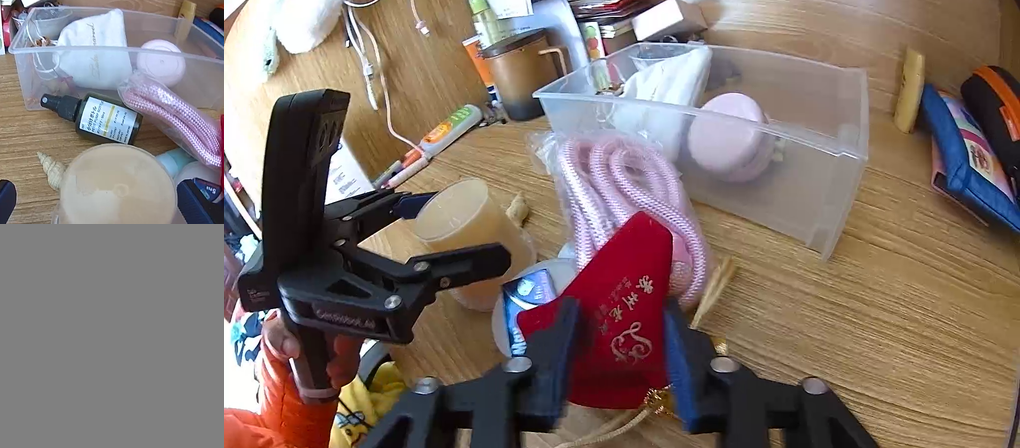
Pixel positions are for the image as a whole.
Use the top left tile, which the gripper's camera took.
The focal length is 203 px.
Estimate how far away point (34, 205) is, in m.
0.139
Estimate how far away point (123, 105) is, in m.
0.167
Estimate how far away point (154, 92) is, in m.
0.131
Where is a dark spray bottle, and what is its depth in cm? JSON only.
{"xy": [106, 123], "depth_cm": 16.5}
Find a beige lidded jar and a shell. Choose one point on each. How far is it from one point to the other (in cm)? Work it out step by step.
Beige lidded jar: at (116, 209), depth ≈ 7.9 cm
Shell: at (52, 169), depth ≈ 14.8 cm
Gap across the image ≈ 4.1 cm
Depth gap = 14.8 - 7.9 = 6.9 cm
Total distance = √(gap across the image² + depth gap²) = √(4.1² + 6.9²) = 8.0 cm
